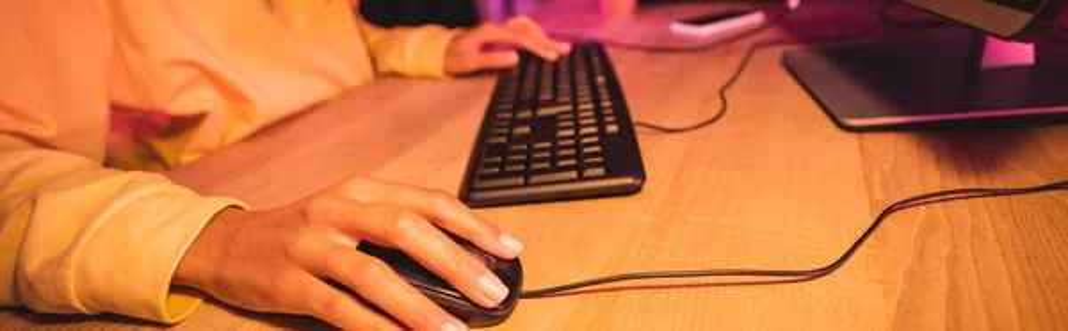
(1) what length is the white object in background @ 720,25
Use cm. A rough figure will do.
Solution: close to 14 centimetres
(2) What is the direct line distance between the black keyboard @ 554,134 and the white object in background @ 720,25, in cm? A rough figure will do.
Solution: Approximately 55 centimetres.
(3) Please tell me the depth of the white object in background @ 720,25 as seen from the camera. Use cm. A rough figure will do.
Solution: About 117 centimetres.
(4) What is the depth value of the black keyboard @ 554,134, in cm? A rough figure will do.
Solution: Close to 71 centimetres.
